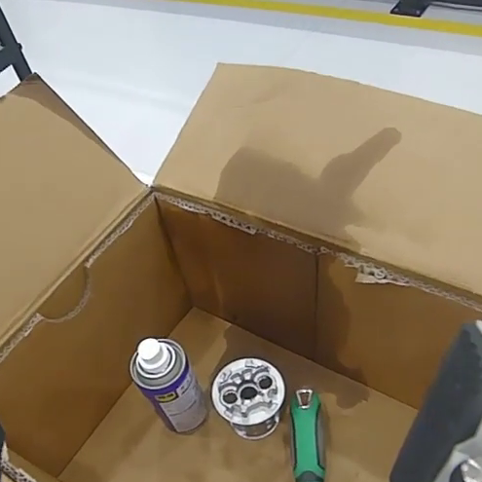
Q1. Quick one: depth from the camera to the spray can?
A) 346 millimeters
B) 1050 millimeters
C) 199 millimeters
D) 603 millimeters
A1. A

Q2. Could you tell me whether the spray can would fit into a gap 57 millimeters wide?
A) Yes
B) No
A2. A

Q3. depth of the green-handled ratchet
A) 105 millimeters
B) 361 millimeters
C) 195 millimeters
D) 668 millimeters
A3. B

